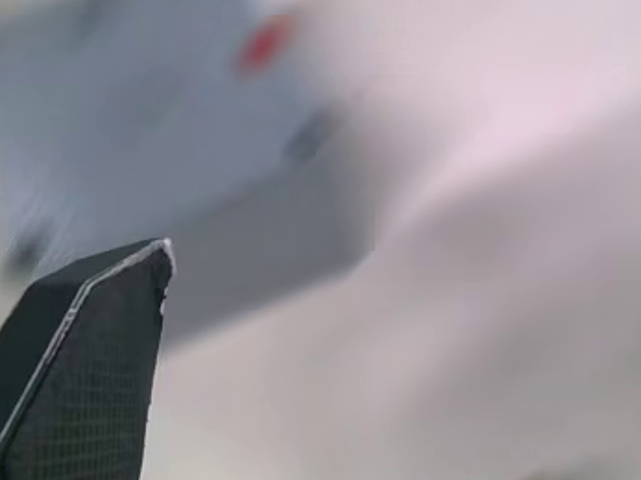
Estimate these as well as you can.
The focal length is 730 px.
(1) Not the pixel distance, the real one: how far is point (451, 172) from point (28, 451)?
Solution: 14.8 cm
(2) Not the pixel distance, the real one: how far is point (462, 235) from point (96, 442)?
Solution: 12.8 cm
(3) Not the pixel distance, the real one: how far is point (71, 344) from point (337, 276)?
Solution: 11.5 cm
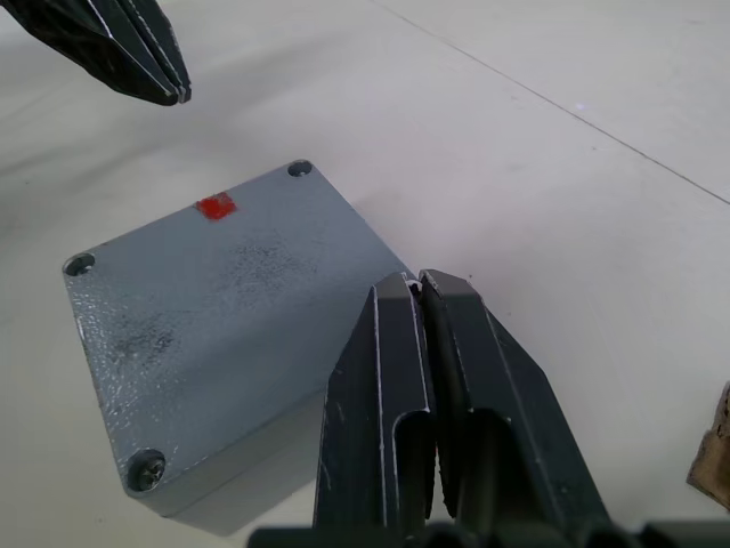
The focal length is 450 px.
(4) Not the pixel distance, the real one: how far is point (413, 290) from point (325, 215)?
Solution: 5.9 cm
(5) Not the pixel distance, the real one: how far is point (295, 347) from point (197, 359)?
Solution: 2.4 cm
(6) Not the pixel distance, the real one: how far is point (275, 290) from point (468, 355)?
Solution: 6.9 cm
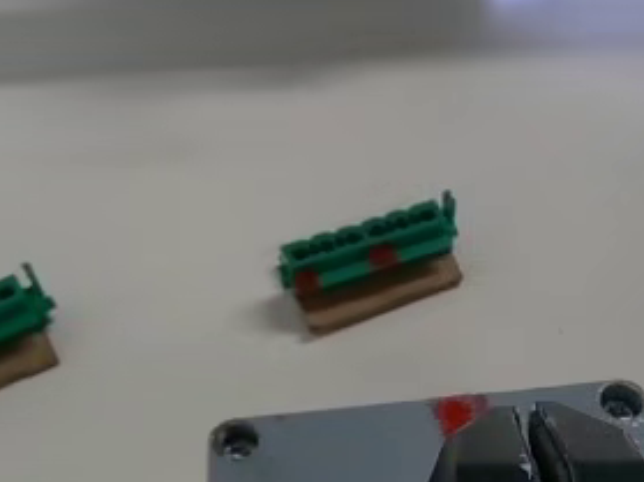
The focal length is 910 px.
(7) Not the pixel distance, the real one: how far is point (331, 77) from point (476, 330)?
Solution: 9.6 cm
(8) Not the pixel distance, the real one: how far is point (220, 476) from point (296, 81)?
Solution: 16.1 cm
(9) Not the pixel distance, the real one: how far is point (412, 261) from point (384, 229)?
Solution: 1.1 cm
